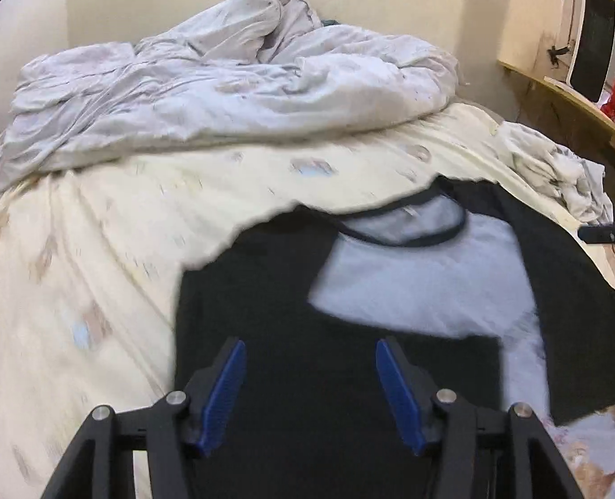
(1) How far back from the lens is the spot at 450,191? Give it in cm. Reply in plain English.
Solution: Depth: 29.3 cm.
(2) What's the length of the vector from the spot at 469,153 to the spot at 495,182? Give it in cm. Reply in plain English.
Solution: It's about 7.2 cm.
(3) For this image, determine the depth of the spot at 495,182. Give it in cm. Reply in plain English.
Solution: Looks like 32.4 cm.
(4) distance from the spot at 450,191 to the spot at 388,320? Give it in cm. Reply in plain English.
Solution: 19.8 cm
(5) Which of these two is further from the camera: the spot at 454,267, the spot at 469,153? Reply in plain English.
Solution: The spot at 469,153, it's more distant.
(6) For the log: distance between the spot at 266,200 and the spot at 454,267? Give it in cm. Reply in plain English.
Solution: Approximately 18.8 cm.
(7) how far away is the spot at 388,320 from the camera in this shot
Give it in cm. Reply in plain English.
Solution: Roughly 18.4 cm.
